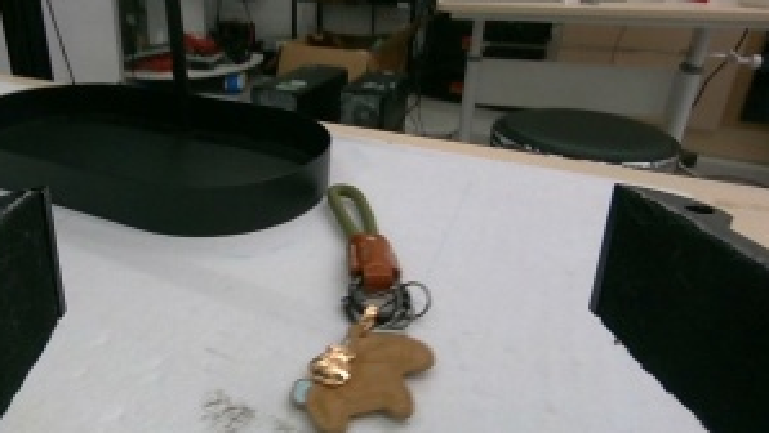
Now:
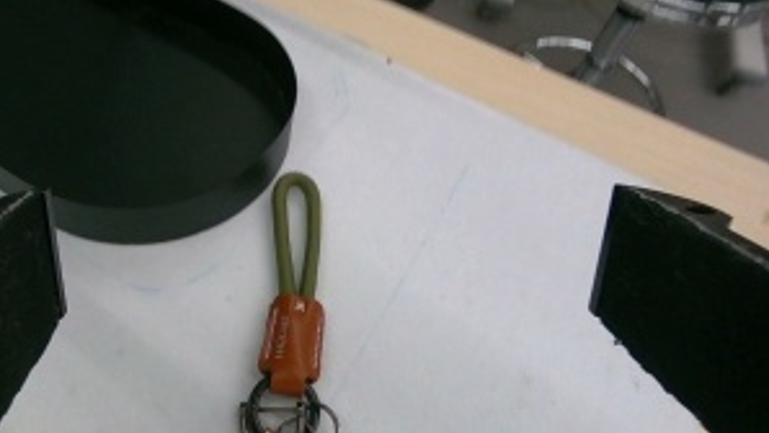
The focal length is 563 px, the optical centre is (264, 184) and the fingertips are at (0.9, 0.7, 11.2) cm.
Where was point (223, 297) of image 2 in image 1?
[305, 255]
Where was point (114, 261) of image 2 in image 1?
[209, 245]
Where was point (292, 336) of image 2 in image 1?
[372, 250]
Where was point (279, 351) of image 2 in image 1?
[364, 257]
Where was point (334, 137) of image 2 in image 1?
[363, 176]
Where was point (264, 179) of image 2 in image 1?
[317, 192]
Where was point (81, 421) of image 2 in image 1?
[207, 325]
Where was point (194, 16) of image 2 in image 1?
[235, 128]
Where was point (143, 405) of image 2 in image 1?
[257, 313]
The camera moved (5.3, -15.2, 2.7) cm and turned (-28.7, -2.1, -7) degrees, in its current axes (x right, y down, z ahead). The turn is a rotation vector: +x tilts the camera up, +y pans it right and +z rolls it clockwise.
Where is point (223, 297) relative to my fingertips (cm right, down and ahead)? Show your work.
Match in image 1: (305, 255)
Lens distortion: small
Without the rotation = (305, 255) rotated by (28.7, 2.1, 7) degrees = (338, -31)
Shift in y = -31 - 297 = -328 px
Pixels from centre = -31 - 184 = -215 px
Depth = (focal length * move down - pixels from centre * move ahead) / shift = (563 * (-15.2) - (-215) * 2.7) / (-328) = (-8557.6 - (-580.5)) / (-328) = -7977.1 / (-328) = 24.3 cm
Right of the camera = (x - centre x) * depth / focal length = (223 - 264) * 24.3 / 563 = -1.8 cm
Down from the camera = (y - centre y) * depth / focal length = (297 - 184) * 24.3 / 563 = 4.9 cm
From the fingertips = (right, down, depth) - fingertips = (-1.8, 4.9, 24.3) - (0.9, 0.7, 11.2) = (-2.7, 4.2, 13.1) cm
Between the fingers? no
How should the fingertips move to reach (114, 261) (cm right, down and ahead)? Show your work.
Match in image 1: (209, 245)
Lens distortion: small
Without the rotation = (209, 245) rotated by (28.7, 2.1, 7) degrees = (238, -55)
Shift in y = -55 - 261 = -316 px
Pixels from centre = -55 - 184 = -239 px
Depth = (focal length * move down - pixels from centre * move ahead) / shift = (563 * (-15.2) - (-239) * 2.7) / (-316) = (-8557.6 - (-645.3)) / (-316) = -7912.3 / (-316) = 25.0 cm
Right of the camera = (x - centre x) * depth / focal length = (114 - 264) * 25.0 / 563 = -6.7 cm
Down from the camera = (y - centre y) * depth / focal length = (261 - 184) * 25.0 / 563 = 3.4 cm
From the fingertips = (right, down, depth) - fingertips = (-6.7, 3.4, 25.0) - (0.9, 0.7, 11.2) = (-7.6, 2.7, 13.8) cm
Between the fingers? no
